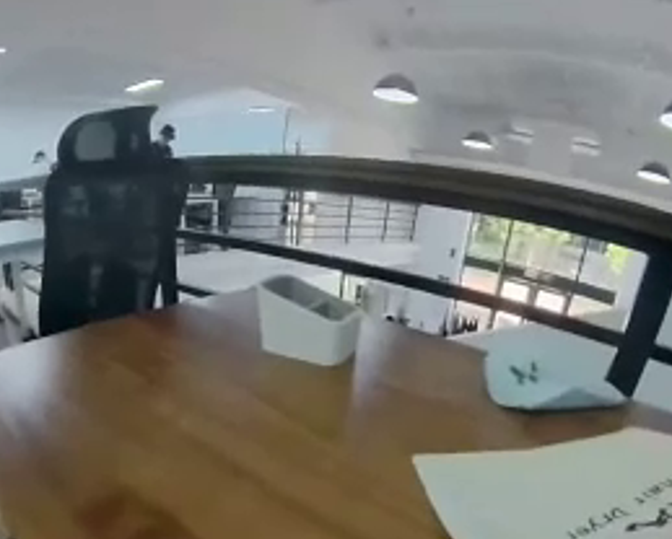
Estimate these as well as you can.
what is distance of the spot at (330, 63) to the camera 206.6 in
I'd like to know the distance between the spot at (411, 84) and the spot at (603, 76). 93.4 in
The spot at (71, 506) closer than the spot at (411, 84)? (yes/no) yes
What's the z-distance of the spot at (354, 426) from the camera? 13.8 in
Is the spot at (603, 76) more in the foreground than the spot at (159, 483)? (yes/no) no
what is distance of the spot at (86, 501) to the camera 9.0 in
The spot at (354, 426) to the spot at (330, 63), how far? 223.2 in
